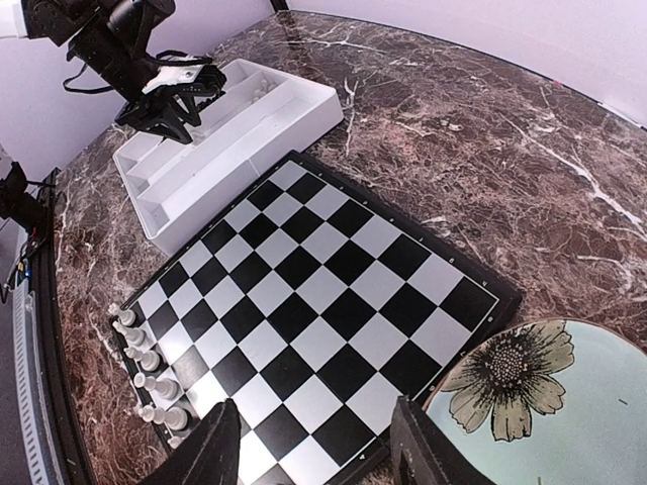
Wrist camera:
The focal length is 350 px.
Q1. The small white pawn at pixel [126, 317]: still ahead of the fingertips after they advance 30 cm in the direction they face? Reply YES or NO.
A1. NO

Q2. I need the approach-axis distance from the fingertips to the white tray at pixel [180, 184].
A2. ~36.0 cm

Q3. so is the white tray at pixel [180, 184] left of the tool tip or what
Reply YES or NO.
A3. YES

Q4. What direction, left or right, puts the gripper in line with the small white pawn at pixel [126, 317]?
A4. Left

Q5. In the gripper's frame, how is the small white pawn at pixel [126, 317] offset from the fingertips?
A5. Left: 19.2 cm / down: 11.6 cm / forward: 18.7 cm

